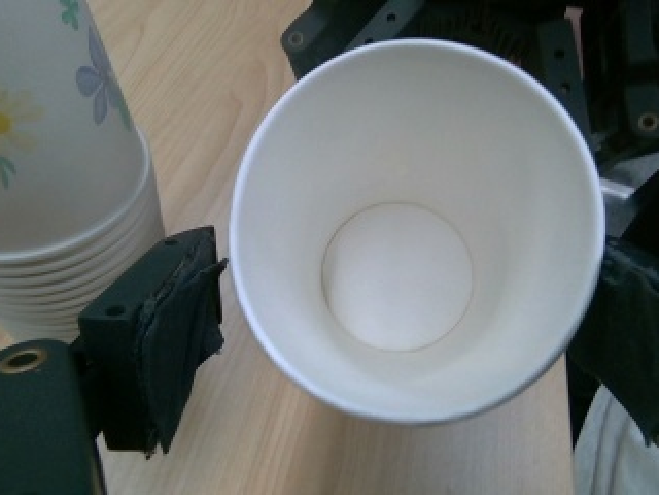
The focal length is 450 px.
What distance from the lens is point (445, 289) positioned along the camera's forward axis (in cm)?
13.2

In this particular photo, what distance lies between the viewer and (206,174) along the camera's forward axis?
289 millimetres

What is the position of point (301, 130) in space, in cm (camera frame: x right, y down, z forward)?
(-0.6, -2.7, 10.5)

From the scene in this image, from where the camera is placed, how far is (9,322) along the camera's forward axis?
0.165m

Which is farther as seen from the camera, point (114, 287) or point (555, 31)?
point (555, 31)

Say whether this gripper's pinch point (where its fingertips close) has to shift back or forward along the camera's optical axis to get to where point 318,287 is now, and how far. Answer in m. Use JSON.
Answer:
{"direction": "forward", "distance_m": 0.019}

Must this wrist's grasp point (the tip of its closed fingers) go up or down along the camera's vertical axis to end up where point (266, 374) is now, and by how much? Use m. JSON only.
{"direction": "down", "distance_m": 0.055}

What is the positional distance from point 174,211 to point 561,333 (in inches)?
9.42

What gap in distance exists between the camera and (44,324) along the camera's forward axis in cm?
16.3

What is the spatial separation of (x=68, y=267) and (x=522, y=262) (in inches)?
5.14

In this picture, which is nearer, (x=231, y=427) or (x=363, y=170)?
(x=363, y=170)

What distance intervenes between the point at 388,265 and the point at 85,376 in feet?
0.287

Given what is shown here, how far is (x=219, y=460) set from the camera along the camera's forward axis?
7.78 inches

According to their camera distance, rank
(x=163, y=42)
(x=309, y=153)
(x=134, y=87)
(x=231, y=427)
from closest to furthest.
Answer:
(x=309, y=153) < (x=231, y=427) < (x=134, y=87) < (x=163, y=42)

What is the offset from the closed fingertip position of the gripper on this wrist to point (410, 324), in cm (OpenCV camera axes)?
(1.1, 1.5, 1.9)

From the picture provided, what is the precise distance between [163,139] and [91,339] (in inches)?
10.20

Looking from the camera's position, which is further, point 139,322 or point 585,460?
point 585,460

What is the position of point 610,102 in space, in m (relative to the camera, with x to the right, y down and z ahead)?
(0.079, -0.041, 0.123)

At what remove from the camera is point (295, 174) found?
0.111m

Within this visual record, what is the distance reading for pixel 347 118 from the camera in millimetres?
109

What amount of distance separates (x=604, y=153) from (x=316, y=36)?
0.304 ft

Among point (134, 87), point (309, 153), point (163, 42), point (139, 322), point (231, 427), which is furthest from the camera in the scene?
point (163, 42)

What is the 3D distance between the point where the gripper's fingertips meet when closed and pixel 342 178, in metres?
0.030

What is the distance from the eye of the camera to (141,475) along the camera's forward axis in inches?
7.47

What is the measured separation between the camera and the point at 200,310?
9.0 centimetres

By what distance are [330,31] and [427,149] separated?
2.09 inches

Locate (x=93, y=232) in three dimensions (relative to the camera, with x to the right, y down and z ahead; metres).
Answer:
(-0.072, -0.005, 0.138)
